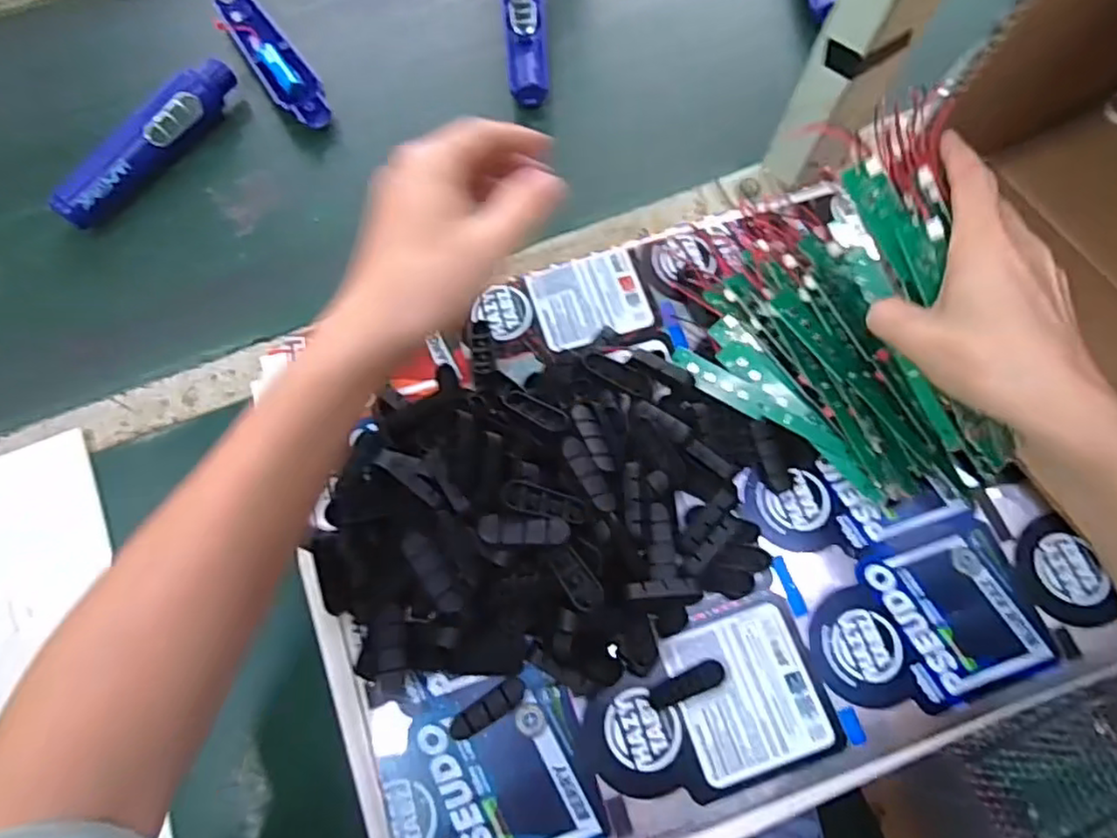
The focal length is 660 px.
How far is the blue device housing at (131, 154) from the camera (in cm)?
51.8
